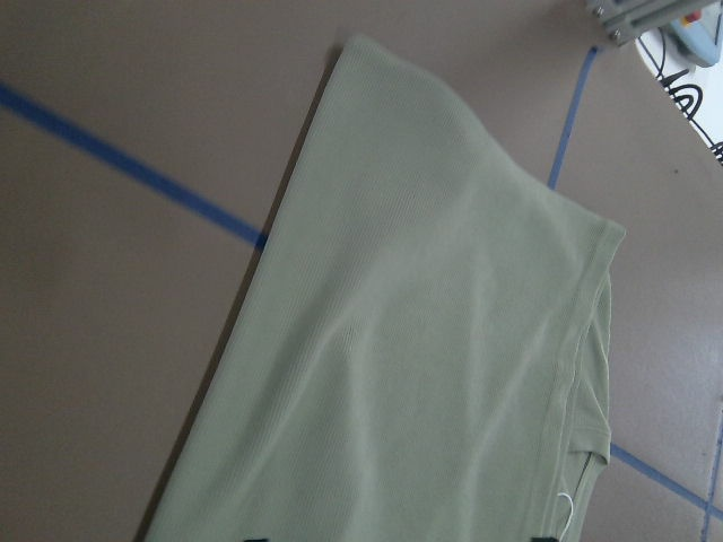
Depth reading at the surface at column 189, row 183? 27.7 cm.
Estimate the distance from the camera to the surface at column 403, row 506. 34.0 cm.
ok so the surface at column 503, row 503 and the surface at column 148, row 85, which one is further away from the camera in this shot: The surface at column 503, row 503.
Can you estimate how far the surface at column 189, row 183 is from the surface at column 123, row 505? 16.1 cm.
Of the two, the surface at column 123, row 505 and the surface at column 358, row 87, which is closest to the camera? The surface at column 123, row 505.
